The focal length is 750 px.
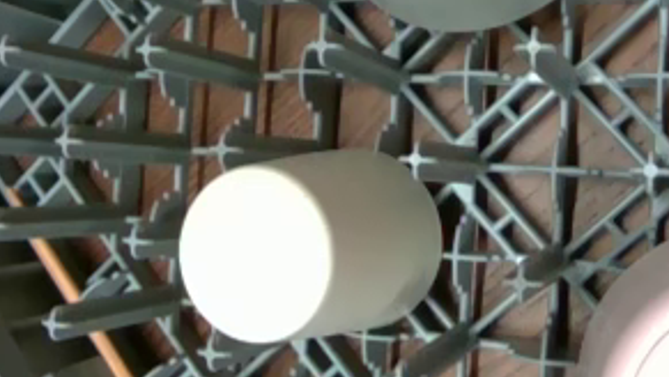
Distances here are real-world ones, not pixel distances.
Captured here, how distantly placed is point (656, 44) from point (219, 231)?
184 mm

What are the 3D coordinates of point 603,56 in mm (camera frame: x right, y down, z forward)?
(110, -54, 295)

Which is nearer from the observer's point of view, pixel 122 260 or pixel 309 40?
pixel 309 40

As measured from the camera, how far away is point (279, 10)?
35.8cm

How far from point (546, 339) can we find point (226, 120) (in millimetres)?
182

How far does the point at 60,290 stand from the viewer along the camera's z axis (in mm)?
400

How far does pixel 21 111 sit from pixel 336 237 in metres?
0.257

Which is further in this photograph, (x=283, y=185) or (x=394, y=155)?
(x=394, y=155)

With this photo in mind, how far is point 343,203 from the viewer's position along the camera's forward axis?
24.3 centimetres

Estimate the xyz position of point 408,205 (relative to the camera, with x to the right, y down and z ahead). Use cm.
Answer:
(2.8, 0.6, 28.0)

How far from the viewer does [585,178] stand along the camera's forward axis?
0.300m

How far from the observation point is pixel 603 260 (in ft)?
0.969

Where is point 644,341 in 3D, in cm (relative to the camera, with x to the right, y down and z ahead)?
(8.9, 4.4, 21.0)

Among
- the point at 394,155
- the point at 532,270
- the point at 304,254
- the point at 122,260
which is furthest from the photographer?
the point at 122,260

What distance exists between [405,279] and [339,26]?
0.420ft

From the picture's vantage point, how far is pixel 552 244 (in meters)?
0.297

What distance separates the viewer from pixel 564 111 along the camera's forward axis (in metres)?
0.299

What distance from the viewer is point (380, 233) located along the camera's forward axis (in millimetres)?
256

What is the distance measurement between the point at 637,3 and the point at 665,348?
0.148 m

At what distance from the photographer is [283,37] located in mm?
357

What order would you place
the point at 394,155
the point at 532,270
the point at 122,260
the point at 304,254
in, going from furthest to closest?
1. the point at 122,260
2. the point at 394,155
3. the point at 532,270
4. the point at 304,254

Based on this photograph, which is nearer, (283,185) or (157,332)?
(283,185)

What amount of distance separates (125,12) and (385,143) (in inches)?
6.19
